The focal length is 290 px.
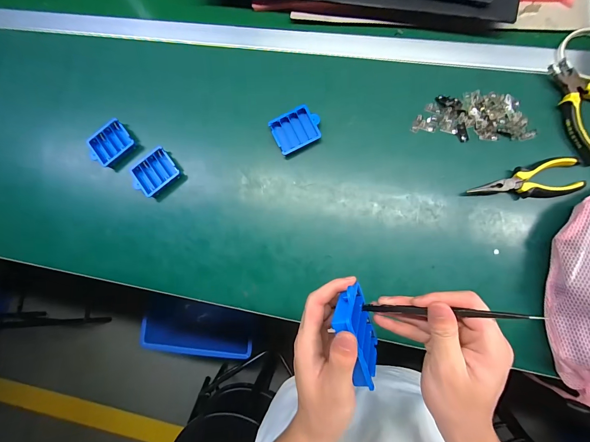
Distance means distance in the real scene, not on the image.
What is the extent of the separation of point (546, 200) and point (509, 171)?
0.211 feet

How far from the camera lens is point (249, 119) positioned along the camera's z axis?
50.6 cm

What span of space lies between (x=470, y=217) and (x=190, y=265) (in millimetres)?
445

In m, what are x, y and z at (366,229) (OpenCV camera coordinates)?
(0.113, 0.013, 0.454)

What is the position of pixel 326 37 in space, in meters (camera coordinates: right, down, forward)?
(0.054, -0.315, 0.494)

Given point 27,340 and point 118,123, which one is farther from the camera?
point 27,340

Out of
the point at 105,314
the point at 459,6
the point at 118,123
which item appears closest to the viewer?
the point at 459,6

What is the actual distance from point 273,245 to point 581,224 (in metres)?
0.419

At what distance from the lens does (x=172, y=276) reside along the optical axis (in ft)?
1.555

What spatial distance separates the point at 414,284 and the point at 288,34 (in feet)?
1.526

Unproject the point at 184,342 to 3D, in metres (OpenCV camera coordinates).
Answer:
(-0.446, 0.490, 1.168)

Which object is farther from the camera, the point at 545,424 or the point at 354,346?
the point at 545,424

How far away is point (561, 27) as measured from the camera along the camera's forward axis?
45.0cm

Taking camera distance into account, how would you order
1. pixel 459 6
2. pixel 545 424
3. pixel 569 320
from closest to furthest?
1. pixel 569 320
2. pixel 459 6
3. pixel 545 424

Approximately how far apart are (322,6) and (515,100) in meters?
0.346

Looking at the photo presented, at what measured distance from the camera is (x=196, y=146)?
0.512 metres

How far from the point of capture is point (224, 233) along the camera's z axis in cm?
48.2

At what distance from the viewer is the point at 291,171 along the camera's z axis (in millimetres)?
478

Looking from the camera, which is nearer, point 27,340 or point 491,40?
point 491,40

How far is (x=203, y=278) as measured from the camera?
470 mm

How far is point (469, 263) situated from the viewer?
0.428 meters

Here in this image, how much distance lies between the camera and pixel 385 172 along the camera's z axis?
46.0cm

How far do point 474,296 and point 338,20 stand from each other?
0.496 metres
